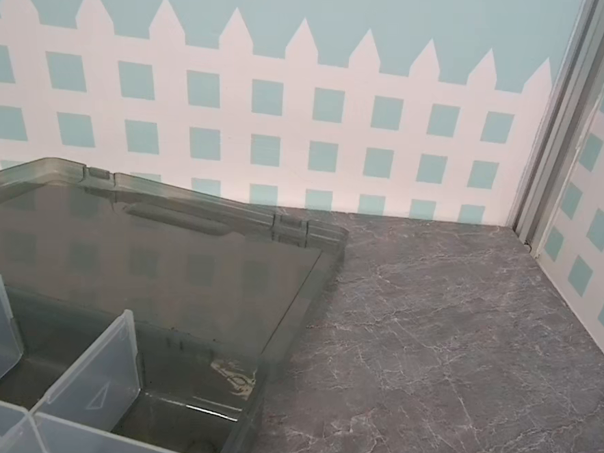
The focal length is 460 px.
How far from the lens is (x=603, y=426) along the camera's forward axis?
264 millimetres

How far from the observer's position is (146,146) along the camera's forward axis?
19.46 inches

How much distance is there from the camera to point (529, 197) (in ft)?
1.611

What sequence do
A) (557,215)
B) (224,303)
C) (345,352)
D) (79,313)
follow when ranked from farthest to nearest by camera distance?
(557,215)
(224,303)
(345,352)
(79,313)

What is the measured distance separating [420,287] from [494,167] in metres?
0.204

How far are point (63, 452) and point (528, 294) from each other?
35.1 cm

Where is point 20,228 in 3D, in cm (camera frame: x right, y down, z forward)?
(-21.9, 0.4, 39.4)

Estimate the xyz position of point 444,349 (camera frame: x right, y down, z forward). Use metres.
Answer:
(0.103, 0.083, 0.314)

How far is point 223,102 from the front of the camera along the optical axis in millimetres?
475

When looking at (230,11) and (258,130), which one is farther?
(258,130)

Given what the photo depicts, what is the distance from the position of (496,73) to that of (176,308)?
36.9 cm

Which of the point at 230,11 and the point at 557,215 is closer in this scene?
the point at 230,11

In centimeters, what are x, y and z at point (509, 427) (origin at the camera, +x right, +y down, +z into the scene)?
(12.8, 11.5, 26.0)

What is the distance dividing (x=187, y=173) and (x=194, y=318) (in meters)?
0.221

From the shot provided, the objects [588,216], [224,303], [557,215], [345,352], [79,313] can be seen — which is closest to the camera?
[79,313]

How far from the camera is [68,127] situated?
1.594ft

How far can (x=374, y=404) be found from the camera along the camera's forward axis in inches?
10.61

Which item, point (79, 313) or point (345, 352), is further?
point (345, 352)

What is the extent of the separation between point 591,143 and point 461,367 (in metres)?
0.284

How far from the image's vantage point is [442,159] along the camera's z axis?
499mm

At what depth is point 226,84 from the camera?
468 mm

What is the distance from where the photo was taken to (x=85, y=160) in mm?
500

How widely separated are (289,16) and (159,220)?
0.208 metres
